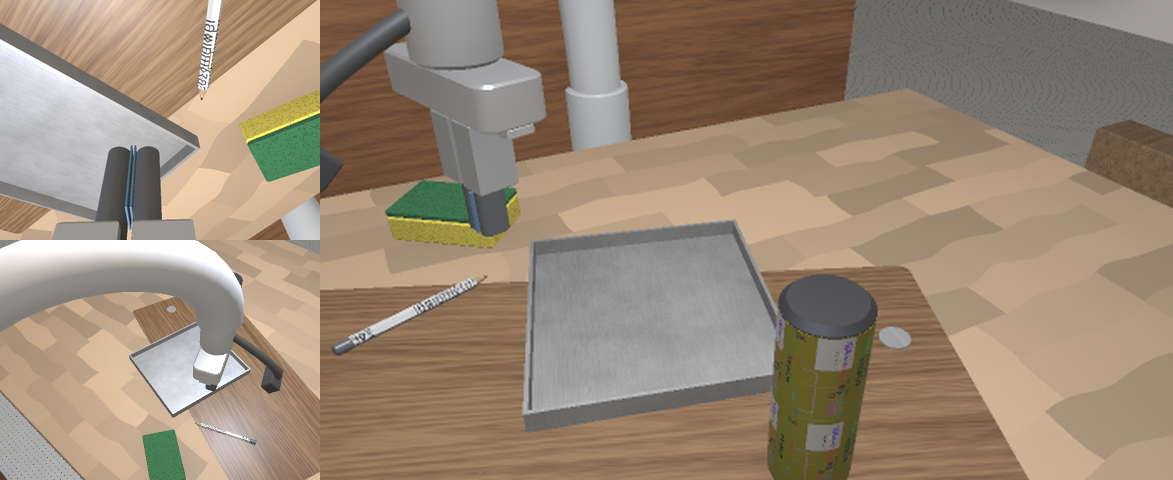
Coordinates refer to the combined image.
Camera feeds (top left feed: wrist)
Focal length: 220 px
**Question:** Checking: how far is the tray near 70,129 from the point at 17,4 in inches? Reply in plain English.
**Answer:** Taking depth into account, the tray near 70,129 and the point at 17,4 are 4.3 in apart.

**Question:** For this image, determine the depth of the tray near 70,129. (in inches) Reply in plain English.
**Answer:** The tray near 70,129 has a depth from the camera of 8.2 in.

**Question:** How far does the point at 265,135 lie from the point of view of this shot in inches? Reply in plain English.
**Answer:** The camera is separated from the point at 265,135 by 7.3 in.

**Question:** Camera distance of the sponge near 286,137 in inches? Reply in plain English.
**Answer:** The range from the camera to the sponge near 286,137 is 7.2 in.

**Question:** is the pencil near 209,44 closer than 2.7 in to the camera
True or false?
**Answer:** False.

